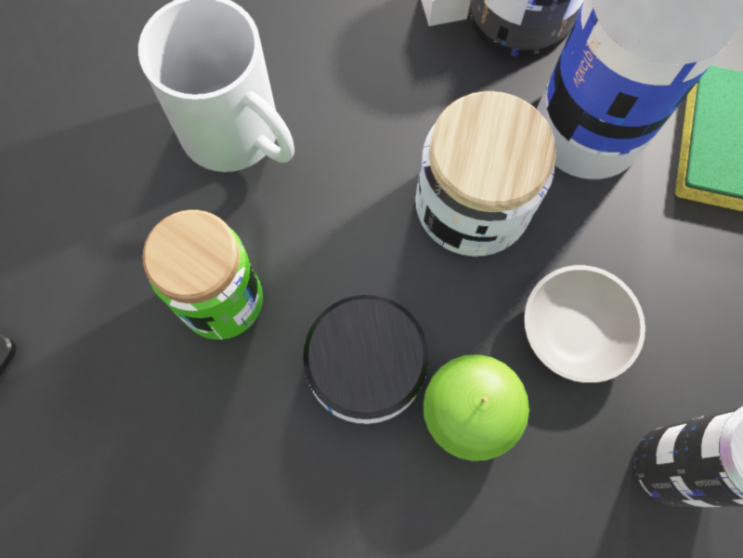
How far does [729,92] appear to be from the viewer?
22.21 inches

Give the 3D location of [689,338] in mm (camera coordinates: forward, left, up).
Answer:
(532, -231, -43)

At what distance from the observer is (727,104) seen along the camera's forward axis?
0.561m

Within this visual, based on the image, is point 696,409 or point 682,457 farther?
point 696,409

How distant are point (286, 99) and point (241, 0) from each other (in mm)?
102

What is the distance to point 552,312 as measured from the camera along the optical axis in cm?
53.3

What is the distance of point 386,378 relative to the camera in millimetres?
486

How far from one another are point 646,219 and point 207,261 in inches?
13.14

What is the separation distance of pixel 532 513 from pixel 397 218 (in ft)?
0.760

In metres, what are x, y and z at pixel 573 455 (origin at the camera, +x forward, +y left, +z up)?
(0.507, -0.140, -0.122)

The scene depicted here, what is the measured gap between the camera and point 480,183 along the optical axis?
46.2 centimetres

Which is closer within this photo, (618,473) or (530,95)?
(618,473)

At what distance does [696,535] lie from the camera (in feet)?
1.616

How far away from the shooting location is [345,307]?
1.641 feet

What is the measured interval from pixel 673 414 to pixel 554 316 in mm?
106

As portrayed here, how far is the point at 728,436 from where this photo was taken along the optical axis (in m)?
0.381

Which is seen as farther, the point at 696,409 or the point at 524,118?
the point at 696,409
